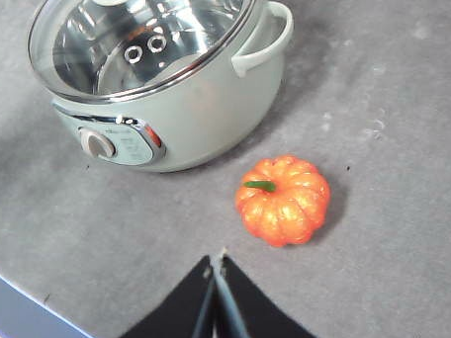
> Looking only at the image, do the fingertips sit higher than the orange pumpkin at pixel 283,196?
No.
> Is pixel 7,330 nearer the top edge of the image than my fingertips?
No.
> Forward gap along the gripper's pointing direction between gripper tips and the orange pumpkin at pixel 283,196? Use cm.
23 centimetres.
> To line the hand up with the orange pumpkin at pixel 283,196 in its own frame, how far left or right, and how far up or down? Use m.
Right 0.06 metres, down 0.08 metres.
